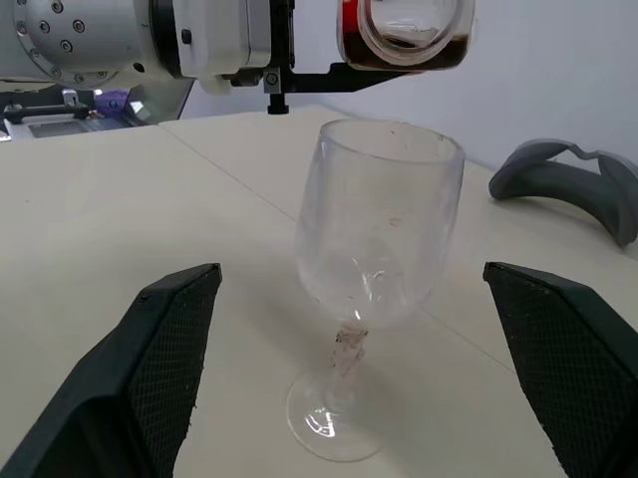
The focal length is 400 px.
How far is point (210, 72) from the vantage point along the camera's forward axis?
0.186 metres

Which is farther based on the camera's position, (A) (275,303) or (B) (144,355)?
(A) (275,303)

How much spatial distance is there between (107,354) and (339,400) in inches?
8.69

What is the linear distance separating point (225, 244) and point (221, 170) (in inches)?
7.80

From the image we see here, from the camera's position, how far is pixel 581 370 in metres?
0.067

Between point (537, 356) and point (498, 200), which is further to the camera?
point (498, 200)

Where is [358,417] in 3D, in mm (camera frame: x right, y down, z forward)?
(28, 114, 251)

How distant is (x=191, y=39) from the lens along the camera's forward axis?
0.177m

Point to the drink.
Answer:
(404,56)

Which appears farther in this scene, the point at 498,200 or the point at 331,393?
the point at 498,200

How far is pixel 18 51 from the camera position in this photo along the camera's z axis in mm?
193

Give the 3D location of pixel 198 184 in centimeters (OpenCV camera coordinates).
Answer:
(-15.0, -7.1, 51.2)

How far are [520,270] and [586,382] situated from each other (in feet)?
0.102

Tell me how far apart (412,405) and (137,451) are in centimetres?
23.4

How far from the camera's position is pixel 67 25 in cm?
18.9

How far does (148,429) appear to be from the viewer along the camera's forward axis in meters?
0.062

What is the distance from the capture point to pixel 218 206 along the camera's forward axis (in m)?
0.468

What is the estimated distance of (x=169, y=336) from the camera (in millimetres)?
71
